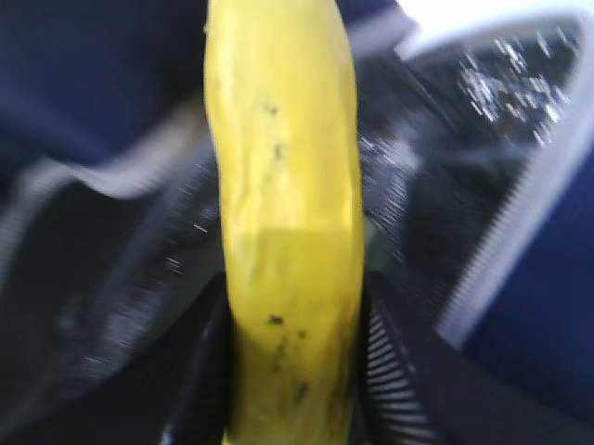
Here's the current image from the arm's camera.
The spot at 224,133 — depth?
9.0 cm
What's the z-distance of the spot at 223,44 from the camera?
9.0 cm
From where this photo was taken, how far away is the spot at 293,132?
8.8 cm
